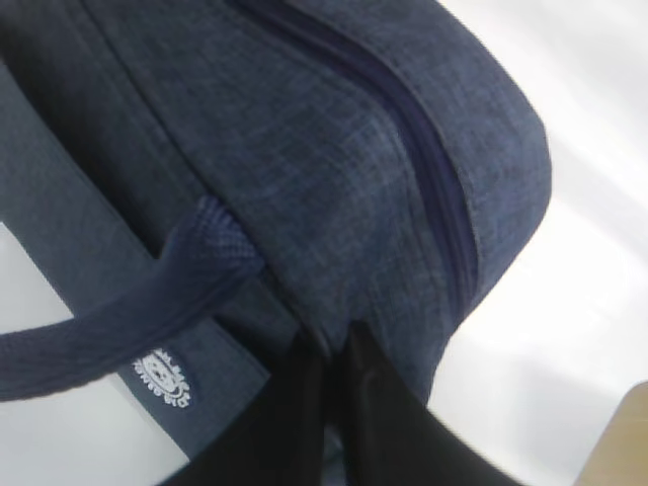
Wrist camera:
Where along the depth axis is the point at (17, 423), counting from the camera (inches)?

10 inches

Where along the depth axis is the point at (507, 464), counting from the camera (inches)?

12 inches

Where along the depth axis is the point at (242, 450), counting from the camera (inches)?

3 inches

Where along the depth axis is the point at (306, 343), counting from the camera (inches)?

4 inches

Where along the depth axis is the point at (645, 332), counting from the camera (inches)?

14 inches

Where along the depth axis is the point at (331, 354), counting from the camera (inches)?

4 inches

